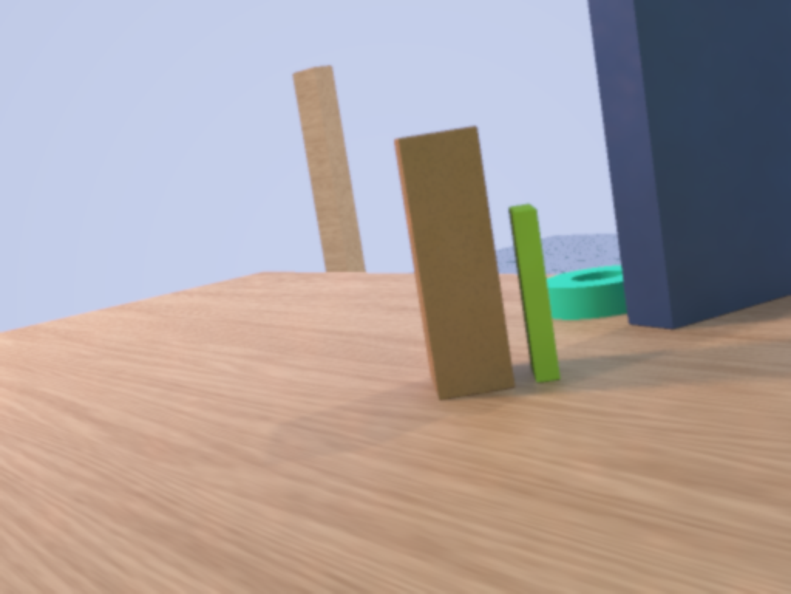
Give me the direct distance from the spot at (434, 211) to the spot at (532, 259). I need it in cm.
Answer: 4.8 cm.
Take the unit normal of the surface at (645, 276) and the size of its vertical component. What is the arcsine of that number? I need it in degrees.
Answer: 0°.
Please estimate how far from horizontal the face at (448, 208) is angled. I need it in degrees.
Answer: 90°.
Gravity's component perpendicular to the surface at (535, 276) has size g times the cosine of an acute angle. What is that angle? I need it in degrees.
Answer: 90°.
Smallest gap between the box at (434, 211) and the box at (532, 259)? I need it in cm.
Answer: 1.0 cm.
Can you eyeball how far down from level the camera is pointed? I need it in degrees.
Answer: 8°.
